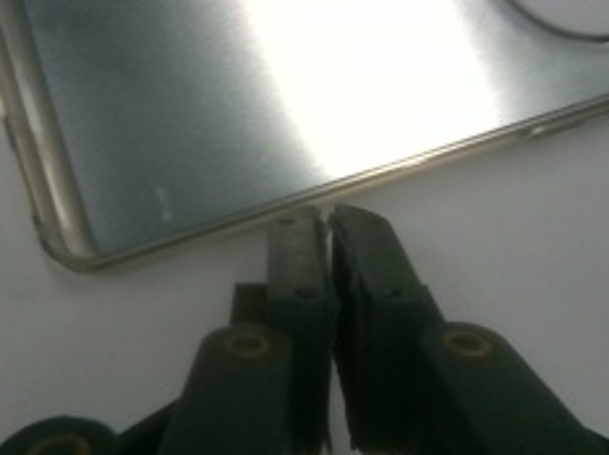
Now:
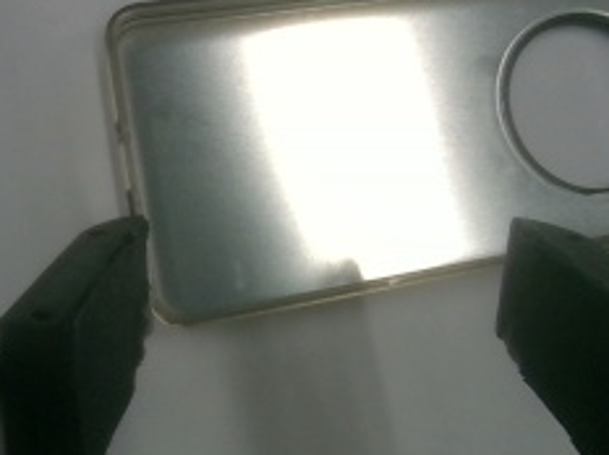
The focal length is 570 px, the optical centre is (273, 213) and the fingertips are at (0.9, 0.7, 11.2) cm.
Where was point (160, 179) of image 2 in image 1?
[52, 99]
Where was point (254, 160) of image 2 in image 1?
[172, 62]
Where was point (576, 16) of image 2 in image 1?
out of view
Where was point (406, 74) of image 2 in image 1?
out of view
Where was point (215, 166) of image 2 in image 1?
[123, 76]
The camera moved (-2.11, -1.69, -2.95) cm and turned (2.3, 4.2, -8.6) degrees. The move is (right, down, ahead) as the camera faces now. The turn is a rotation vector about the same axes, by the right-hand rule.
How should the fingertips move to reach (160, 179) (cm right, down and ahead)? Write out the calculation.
In image 1: (52, 99)
Lens distortion: small
Without the rotation = (52, 99) rotated by (-2.3, -4.2, 8.6) degrees = (23, 84)
Shift in x = 23 - 160 = -137 px
Pixels from centre = 23 - 273 = -250 px
Depth = (focal length * move right - pixels from centre * move ahead) / shift = (570 * (-2.11) - (-250) * (-2.95)) / (-137) = (-1202.7 - 737.5) / (-137) = -1940.2 / (-137) = 14.2 cm
Right of the camera = (x - centre x) * depth / focal length = (160 - 273) * 14.2 / 570 = -2.8 cm
Down from the camera = (y - centre y) * depth / focal length = (179 - 213) * 14.2 / 570 = -0.8 cm
From the fingertips = (right, down, depth) - fingertips = (-2.8, -0.8, 14.2) - (0.9, 0.7, 11.2) = (-3.7, -1.5, 3.0) cm
Is that point where the fingertips would close? no
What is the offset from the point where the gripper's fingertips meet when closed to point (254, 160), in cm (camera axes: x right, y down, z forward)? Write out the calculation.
In image 1: (172, 62)
Lens distortion: small
Without the rotation = (172, 62) rotated by (-2.3, -4.2, 8.6) degrees = (152, 68)
Shift in x = 152 - 254 = -102 px
Pixels from centre = 152 - 273 = -121 px
Depth = (focal length * move right - pixels from centre * move ahead) / shift = (570 * (-2.11) - (-121) * (-2.95)) / (-102) = (-1202.7 - 356.95) / (-102) = -1559.65 / (-102) = 15.3 cm
Right of the camera = (x - centre x) * depth / focal length = (254 - 273) * 15.3 / 570 = -0.5 cm
Down from the camera = (y - centre y) * depth / focal length = (160 - 213) * 15.3 / 570 = -1.4 cm
From the fingertips = (right, down, depth) - fingertips = (-0.5, -1.4, 15.3) - (0.9, 0.7, 11.2) = (-1.4, -2.1, 4.1) cm
Is that point where the fingertips would close? no
